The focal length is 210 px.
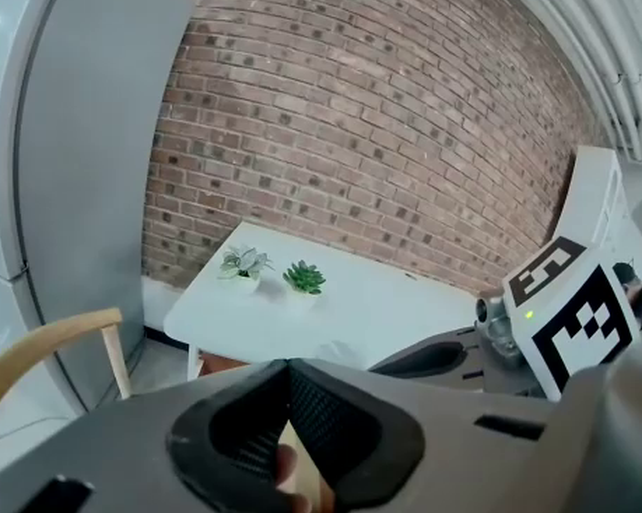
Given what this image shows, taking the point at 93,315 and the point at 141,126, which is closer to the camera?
the point at 93,315

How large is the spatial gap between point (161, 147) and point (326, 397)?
3.059 ft

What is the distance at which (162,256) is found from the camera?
0.769m

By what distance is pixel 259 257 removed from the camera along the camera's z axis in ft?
1.093

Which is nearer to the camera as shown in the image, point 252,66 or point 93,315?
point 93,315

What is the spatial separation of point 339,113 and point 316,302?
2.193ft

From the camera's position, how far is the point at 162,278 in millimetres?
808

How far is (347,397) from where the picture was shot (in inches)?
2.66

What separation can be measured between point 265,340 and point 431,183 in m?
0.897

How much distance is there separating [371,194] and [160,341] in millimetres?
1252

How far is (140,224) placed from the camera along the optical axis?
2.051ft

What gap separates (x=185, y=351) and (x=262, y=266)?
3.168 feet

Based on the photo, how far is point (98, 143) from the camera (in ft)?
1.010

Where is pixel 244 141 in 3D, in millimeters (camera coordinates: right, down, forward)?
(-265, -417, 669)

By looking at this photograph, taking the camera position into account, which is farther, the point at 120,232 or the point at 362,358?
the point at 120,232

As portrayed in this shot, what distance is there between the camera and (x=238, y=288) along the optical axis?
1.109ft

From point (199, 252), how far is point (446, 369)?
35.32 inches

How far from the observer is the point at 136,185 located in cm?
53.1

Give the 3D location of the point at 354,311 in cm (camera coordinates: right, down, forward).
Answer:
(7.6, 12.1, 46.5)

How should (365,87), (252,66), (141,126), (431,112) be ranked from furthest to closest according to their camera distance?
1. (431,112)
2. (365,87)
3. (252,66)
4. (141,126)

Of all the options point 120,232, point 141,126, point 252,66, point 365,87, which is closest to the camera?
point 141,126

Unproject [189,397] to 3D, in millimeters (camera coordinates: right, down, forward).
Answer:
(-43, 50, 56)

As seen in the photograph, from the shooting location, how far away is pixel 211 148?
2.146 feet
